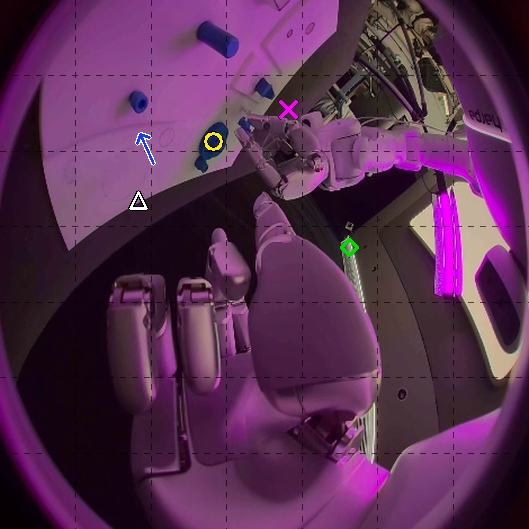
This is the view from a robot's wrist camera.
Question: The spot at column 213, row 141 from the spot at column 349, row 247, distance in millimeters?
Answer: 3369 millimeters

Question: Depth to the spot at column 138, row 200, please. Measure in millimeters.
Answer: 172 millimeters

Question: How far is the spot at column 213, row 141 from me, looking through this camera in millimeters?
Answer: 214 millimeters

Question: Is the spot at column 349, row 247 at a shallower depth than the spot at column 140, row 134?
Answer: no

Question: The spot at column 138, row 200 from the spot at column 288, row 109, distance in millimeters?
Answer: 473 millimeters

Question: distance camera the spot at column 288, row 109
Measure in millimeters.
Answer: 389 millimeters

